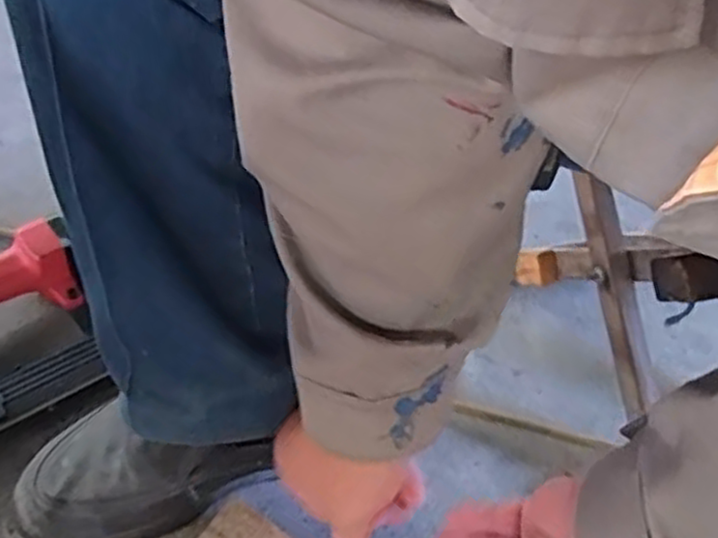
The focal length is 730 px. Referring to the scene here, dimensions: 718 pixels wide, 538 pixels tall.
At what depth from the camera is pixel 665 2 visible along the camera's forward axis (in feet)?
0.643

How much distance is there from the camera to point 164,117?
381 millimetres

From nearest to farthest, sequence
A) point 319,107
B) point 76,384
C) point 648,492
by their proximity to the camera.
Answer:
point 319,107 → point 648,492 → point 76,384

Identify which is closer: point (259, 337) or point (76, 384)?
point (259, 337)

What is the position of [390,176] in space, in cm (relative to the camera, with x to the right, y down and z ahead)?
(1.3, -4.2, 31.6)

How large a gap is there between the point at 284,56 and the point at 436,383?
0.193m

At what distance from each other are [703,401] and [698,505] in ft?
0.145

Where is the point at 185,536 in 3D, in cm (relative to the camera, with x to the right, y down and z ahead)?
(-12.5, 18.7, 54.1)

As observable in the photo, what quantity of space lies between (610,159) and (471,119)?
0.067 metres

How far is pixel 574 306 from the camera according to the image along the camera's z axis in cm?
71.7

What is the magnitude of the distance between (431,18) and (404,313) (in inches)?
6.04

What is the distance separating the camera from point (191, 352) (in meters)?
0.471

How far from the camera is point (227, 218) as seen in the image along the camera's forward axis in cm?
42.6

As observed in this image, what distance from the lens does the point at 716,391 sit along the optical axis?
1.018 ft

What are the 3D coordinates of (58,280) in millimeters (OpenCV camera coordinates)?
(-265, 8, 635)

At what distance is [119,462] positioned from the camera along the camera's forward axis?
521 mm

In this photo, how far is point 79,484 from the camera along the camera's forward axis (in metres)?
0.516

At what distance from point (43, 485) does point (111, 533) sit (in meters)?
0.058

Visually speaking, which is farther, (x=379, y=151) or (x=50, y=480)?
(x=50, y=480)

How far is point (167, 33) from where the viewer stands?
0.344 m

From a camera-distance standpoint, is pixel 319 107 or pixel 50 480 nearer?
pixel 319 107

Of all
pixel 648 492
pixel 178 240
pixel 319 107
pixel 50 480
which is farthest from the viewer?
pixel 50 480

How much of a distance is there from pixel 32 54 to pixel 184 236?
5.35 inches
